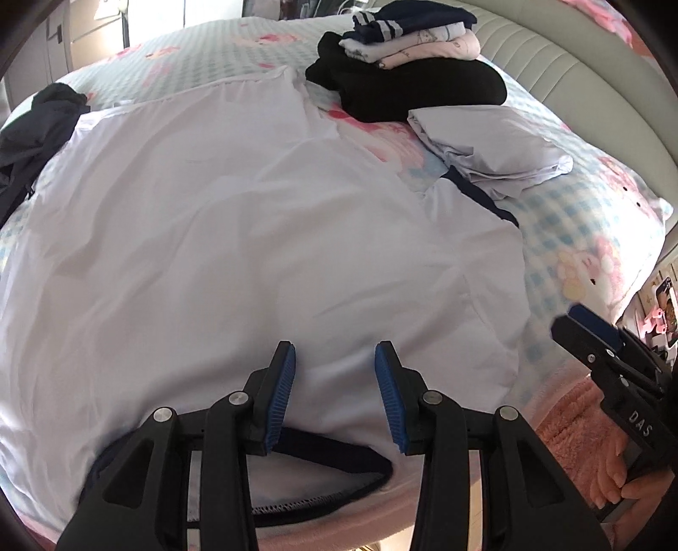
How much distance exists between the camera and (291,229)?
151mm

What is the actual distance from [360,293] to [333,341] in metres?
0.03

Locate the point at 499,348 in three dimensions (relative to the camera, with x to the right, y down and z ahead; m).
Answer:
(0.114, 0.046, 0.148)

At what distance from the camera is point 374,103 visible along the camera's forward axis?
274 millimetres

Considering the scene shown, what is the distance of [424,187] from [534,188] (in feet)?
0.52

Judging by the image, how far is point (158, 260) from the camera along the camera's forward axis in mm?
132

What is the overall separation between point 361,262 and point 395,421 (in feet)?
0.30

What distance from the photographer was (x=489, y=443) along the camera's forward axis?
6.1cm

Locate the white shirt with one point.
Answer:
[237,221]

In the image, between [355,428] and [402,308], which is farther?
[402,308]

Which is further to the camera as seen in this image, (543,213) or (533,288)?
(543,213)

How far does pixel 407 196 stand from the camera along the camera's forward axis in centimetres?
18.3

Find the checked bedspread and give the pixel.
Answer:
[593,212]

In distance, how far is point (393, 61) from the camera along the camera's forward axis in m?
0.25

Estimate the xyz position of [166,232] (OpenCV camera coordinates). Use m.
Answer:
(-0.107, -0.032, 0.142)

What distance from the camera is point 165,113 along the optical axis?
0.22 metres

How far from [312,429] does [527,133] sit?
0.38 metres

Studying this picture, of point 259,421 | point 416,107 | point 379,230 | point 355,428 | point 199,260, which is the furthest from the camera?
point 416,107

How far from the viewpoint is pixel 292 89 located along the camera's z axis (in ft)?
0.82
